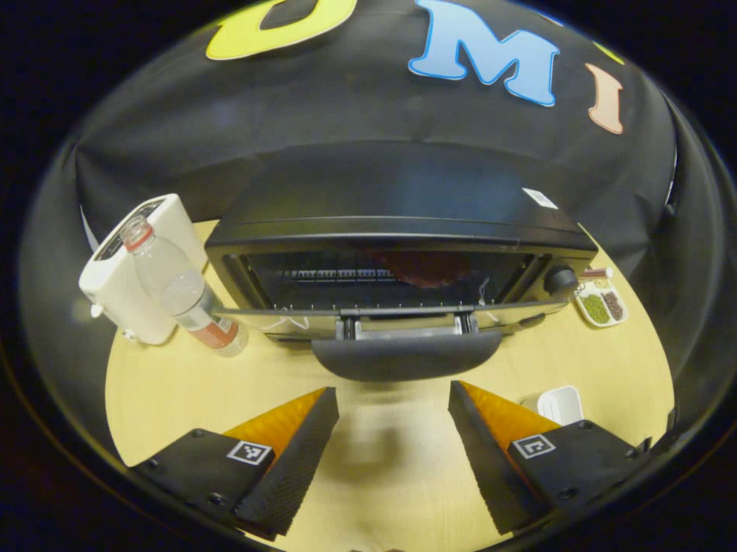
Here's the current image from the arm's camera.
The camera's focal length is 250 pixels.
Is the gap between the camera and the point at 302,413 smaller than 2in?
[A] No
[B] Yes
[A]
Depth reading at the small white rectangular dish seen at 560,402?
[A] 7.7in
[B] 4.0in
[A]
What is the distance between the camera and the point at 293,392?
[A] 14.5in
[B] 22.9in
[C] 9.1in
[C]
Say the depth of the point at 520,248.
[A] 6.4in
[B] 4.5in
[A]
